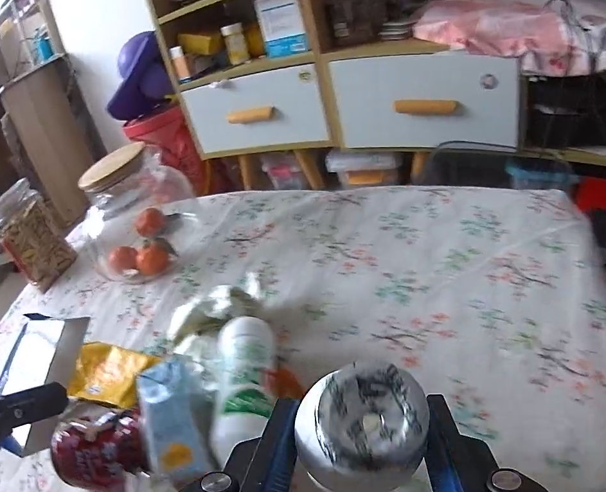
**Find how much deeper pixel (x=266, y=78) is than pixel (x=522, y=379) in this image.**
Around 59.3 cm deeper.

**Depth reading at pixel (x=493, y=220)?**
The depth is 34.8 cm.

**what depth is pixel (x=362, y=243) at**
Its depth is about 36.9 cm.

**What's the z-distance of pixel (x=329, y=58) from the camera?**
73.4 cm from the camera.

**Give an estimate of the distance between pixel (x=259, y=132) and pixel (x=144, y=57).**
Around 38.9 cm.

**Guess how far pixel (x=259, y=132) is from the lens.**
It's 91.0 cm away.

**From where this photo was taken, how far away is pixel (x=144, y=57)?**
It's 89.1 cm away.

